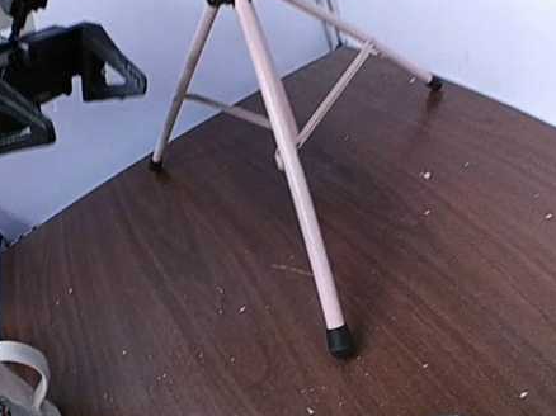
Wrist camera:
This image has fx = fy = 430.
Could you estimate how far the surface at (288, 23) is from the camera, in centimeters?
The surface at (288, 23) sits about 75 centimeters away.

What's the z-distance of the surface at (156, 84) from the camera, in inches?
Roughly 27 inches.

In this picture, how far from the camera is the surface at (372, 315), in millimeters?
About 345 millimeters from the camera.

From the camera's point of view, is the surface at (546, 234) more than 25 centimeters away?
yes

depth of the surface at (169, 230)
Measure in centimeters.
The camera is 51 centimeters from the surface at (169, 230).

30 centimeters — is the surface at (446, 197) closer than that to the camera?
no

